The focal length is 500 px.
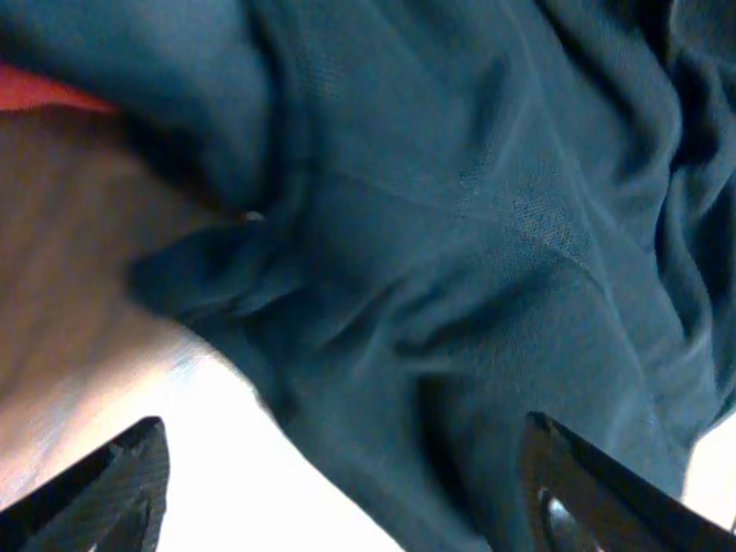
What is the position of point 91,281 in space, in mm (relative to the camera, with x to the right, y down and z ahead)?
(-64, 1, 112)

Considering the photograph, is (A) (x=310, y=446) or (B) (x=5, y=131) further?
(A) (x=310, y=446)

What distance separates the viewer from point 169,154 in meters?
0.118

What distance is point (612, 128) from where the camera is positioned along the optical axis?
0.181 metres

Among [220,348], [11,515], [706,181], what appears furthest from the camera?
[706,181]

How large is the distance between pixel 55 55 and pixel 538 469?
0.383 feet

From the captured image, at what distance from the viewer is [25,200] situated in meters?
0.104

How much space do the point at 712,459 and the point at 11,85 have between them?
0.304 metres

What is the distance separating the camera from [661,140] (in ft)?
0.597

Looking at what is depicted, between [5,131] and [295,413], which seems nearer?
[5,131]

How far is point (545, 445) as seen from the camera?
8.6 cm

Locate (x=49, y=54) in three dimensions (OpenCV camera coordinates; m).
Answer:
(-0.060, -0.042, 0.090)

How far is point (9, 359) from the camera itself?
0.343 ft

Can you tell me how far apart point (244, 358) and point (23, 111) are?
76mm

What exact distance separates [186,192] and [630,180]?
6.12 inches

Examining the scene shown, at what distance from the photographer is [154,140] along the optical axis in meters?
0.116

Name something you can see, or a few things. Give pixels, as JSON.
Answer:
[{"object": "black garment", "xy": [469, 230]}]

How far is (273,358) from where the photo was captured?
0.131 metres
